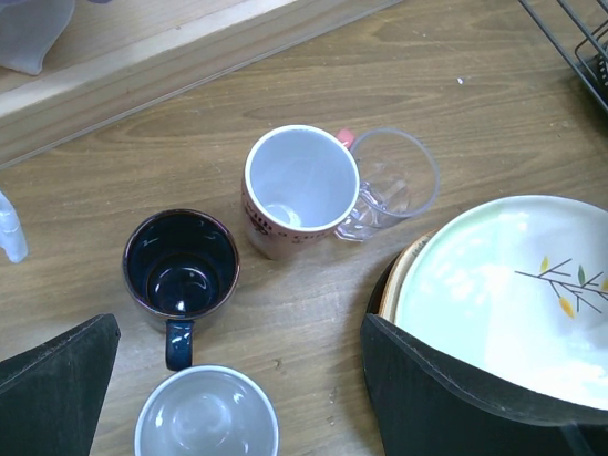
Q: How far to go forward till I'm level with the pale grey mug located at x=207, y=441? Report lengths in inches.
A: Around 0.5 inches to go.
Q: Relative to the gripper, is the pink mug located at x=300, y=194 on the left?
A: nope
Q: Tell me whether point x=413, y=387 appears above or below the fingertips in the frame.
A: In the frame, point x=413, y=387 is below the fingertips.
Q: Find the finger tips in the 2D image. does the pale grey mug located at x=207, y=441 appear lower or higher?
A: The pale grey mug located at x=207, y=441 is lower in the 2D image.
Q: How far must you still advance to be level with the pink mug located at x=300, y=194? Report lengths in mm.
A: Approximately 161 millimetres.
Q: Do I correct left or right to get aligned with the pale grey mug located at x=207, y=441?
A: The pale grey mug located at x=207, y=441? left.
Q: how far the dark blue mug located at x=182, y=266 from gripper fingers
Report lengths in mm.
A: I'd put it at 160 millimetres.
